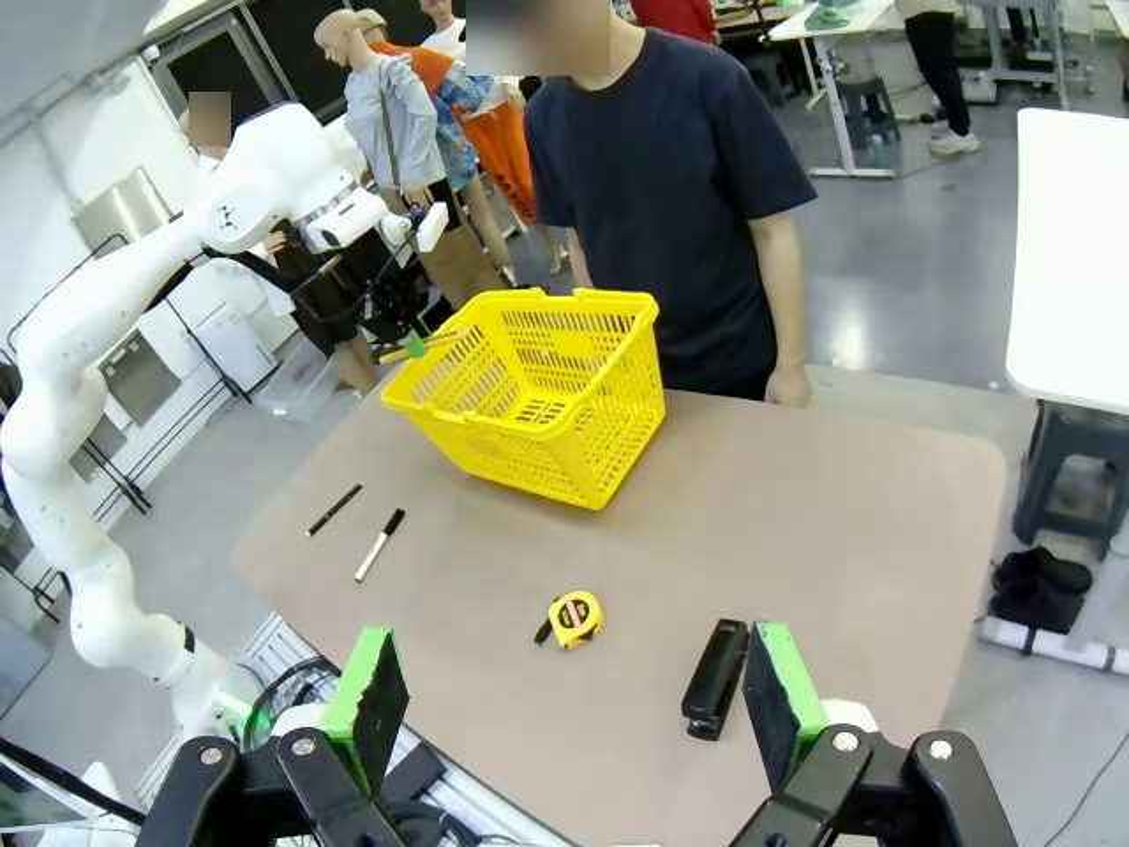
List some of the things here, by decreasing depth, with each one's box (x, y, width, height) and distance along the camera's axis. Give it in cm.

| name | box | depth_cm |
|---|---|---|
| gray plastic stool | [741, 51, 49, 55] | 407.0 |
| clear plastic bin | [254, 339, 85, 83] | 350.3 |
| gray plastic stool | [836, 76, 65, 72] | 326.6 |
| mannequin | [420, 0, 148, 275] | 289.6 |
| mannequin | [180, 109, 199, 288] | 258.8 |
| mannequin | [314, 9, 192, 300] | 202.1 |
| black shoe | [988, 579, 95, 54] | 119.2 |
| black shoe | [991, 547, 103, 48] | 116.0 |
| gray plastic stool | [1013, 402, 116, 156] | 114.2 |
| yellow plastic basket | [383, 289, 282, 221] | 103.3 |
| white table | [981, 109, 148, 565] | 71.2 |
| yellow tape measure | [535, 591, 70, 58] | 70.4 |
| black stapler | [681, 619, 69, 122] | 55.5 |

